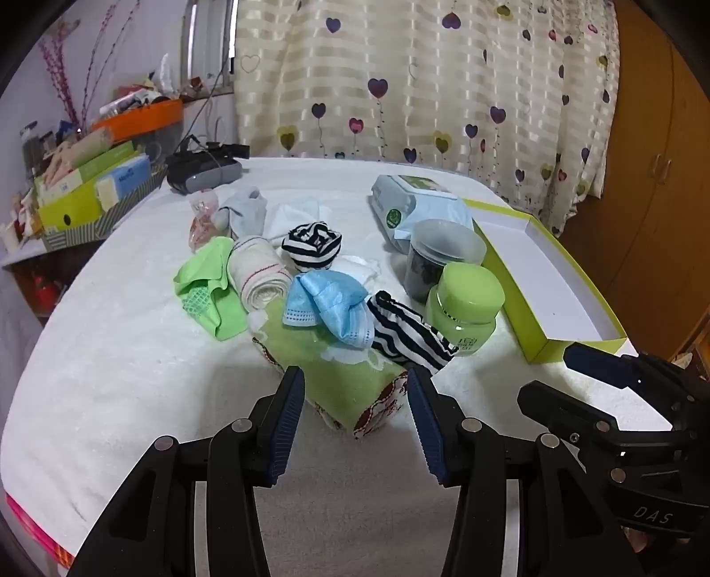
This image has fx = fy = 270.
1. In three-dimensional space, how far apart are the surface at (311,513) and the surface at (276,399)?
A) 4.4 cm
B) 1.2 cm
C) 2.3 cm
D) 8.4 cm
D
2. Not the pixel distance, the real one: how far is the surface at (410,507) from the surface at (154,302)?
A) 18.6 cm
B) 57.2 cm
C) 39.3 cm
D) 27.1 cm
D
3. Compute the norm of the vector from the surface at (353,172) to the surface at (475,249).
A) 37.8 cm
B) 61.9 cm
A
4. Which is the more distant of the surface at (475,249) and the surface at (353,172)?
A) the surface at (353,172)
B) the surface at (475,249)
A
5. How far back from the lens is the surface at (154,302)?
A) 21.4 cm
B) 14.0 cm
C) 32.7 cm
A
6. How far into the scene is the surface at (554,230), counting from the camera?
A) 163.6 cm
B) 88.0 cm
B
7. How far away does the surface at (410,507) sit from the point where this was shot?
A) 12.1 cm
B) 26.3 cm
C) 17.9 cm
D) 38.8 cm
A
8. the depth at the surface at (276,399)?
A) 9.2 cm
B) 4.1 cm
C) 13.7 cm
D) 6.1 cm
A
